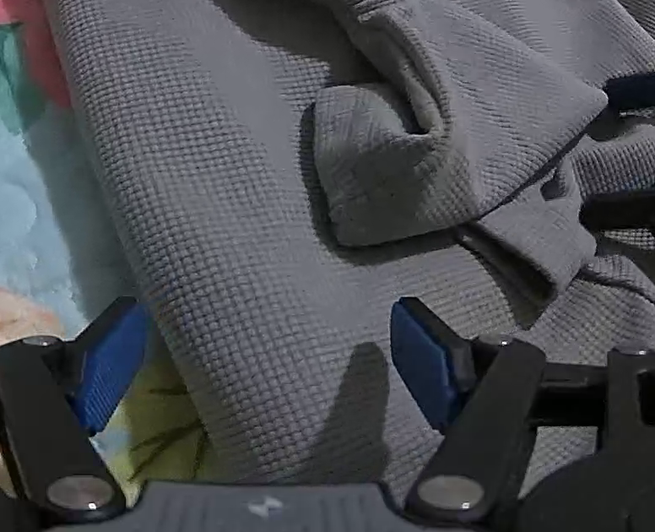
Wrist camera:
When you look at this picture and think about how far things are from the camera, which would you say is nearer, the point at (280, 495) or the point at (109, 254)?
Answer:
The point at (280, 495)
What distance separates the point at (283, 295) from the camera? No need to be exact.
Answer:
17 centimeters
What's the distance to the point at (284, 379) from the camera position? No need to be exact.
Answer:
16 centimeters
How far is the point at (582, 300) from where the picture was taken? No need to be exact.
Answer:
21 centimeters
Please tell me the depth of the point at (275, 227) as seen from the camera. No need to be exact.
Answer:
18 centimeters
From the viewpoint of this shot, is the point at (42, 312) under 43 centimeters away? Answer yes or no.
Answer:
Yes
